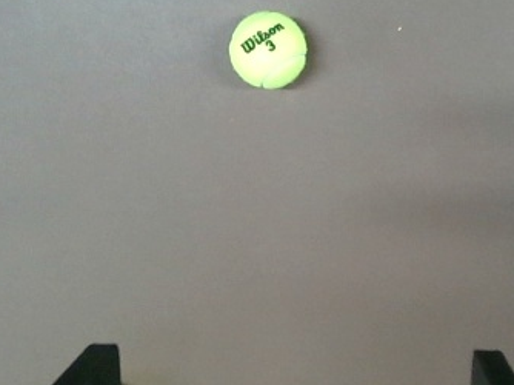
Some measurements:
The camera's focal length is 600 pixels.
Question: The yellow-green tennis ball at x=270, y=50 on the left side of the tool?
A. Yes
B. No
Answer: A. Yes

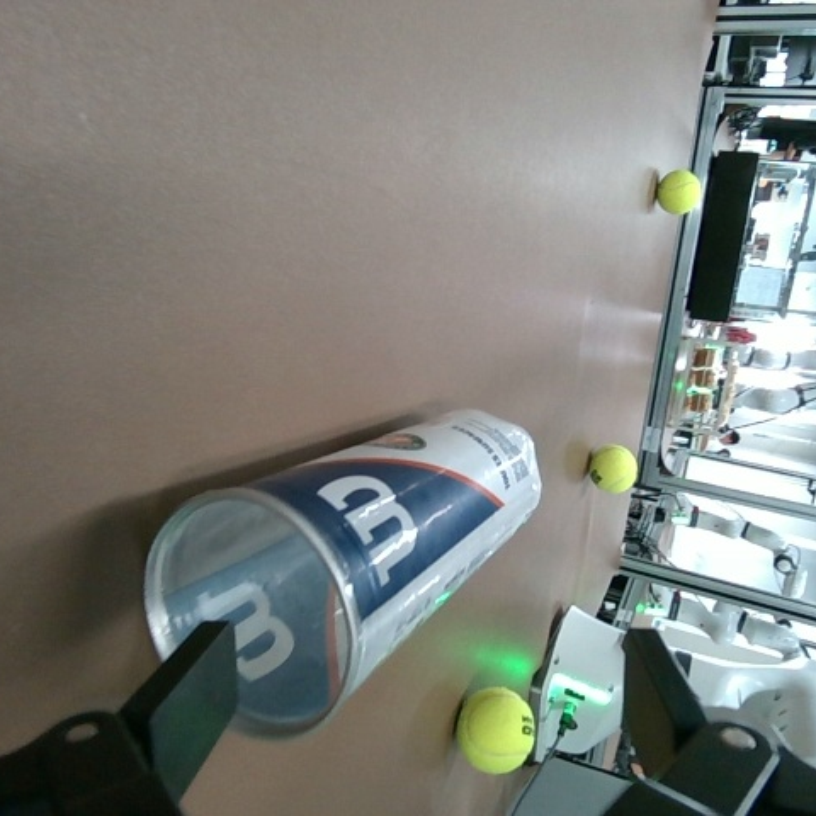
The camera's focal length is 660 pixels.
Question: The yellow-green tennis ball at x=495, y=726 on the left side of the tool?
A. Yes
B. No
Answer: B. No

